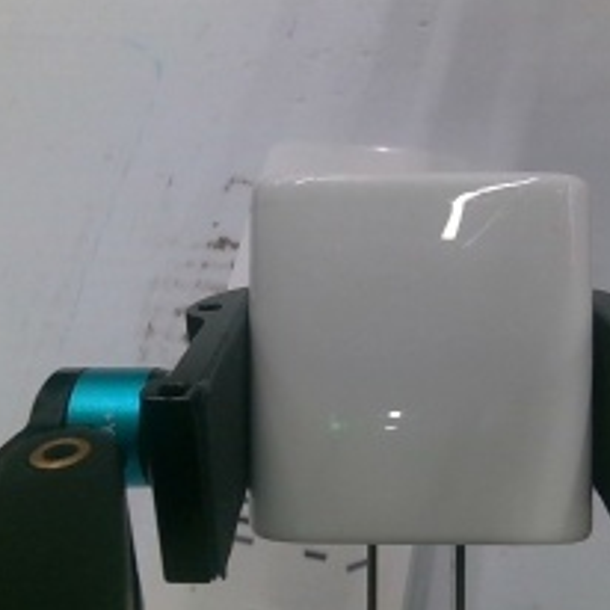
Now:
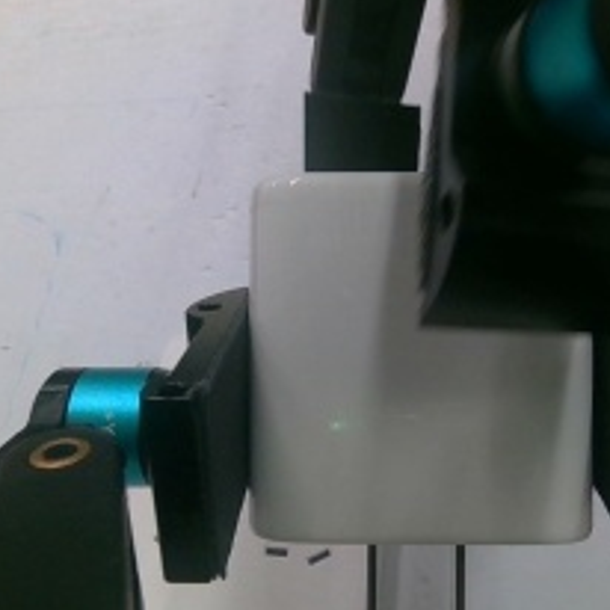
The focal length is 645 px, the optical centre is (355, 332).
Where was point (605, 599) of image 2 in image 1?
out of view
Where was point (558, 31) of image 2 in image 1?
out of view
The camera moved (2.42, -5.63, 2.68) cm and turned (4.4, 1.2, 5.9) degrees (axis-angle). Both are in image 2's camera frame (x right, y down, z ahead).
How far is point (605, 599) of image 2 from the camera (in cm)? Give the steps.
In image 1: out of view, so can't triangulate
Depth ~ 21.3 cm
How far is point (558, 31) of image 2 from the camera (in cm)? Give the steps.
In image 1: out of view, so can't triangulate
Depth ~ 6.7 cm
